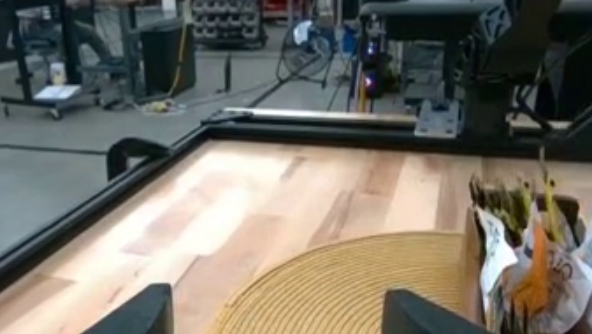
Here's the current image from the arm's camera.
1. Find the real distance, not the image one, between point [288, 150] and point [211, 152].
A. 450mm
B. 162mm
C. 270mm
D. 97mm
D
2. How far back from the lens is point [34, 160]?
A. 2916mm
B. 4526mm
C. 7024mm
A
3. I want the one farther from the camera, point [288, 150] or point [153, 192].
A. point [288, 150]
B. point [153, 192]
A
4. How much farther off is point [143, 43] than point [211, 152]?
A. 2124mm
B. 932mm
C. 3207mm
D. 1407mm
C
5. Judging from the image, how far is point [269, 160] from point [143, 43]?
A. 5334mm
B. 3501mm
B
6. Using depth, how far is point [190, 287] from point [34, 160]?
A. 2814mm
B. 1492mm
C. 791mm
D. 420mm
A
